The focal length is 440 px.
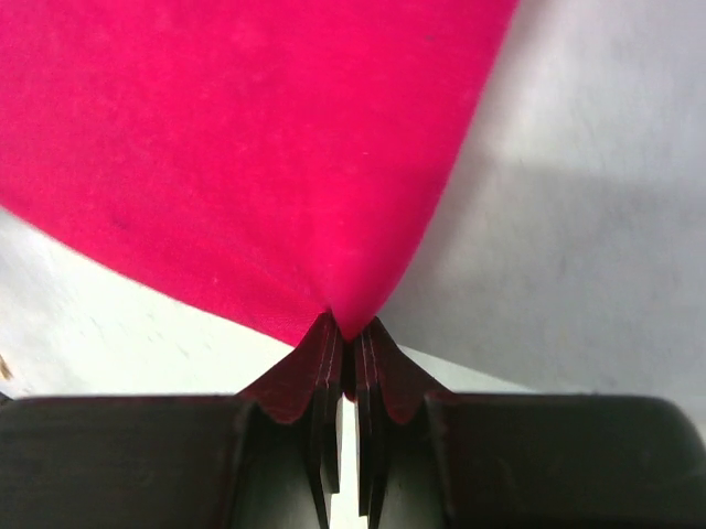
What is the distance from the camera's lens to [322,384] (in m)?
0.08

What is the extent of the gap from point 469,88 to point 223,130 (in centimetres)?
6.9

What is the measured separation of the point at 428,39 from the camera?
9.4cm

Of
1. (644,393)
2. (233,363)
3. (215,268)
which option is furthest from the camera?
(233,363)

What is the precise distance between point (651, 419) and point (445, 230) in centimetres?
9.1

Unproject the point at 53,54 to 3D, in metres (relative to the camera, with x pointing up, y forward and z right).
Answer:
(0.068, 0.140, -0.097)

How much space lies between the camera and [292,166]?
122 mm

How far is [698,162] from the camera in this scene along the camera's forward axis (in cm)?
8.7

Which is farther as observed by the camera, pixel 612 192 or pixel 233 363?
pixel 233 363

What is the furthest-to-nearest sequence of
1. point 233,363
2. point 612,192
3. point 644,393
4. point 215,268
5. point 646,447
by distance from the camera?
point 233,363, point 215,268, point 644,393, point 612,192, point 646,447

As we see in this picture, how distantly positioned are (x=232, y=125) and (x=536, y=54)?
0.262 feet

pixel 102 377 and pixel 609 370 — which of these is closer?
pixel 609 370

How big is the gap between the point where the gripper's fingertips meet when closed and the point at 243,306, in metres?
0.04

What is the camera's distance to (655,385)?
0.379 ft

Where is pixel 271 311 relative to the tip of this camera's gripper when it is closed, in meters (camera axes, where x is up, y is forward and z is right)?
(0.001, 0.006, -0.025)

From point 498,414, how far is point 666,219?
89 millimetres

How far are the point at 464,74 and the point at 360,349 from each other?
68mm

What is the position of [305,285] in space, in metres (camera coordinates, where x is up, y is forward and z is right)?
(-0.007, 0.140, -0.015)

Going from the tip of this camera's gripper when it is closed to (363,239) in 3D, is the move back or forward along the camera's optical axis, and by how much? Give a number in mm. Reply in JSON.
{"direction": "back", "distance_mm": 25}

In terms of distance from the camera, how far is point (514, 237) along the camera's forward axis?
4.43 inches

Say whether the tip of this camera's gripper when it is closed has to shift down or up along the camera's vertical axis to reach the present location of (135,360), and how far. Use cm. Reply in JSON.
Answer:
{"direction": "down", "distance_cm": 3.7}

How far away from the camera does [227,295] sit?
0.16m

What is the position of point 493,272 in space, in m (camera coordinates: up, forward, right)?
(-0.003, 0.120, 0.040)

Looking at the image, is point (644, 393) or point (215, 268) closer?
point (644, 393)

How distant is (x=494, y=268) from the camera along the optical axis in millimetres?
119

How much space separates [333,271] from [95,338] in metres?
0.19

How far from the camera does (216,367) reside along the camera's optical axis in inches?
8.24
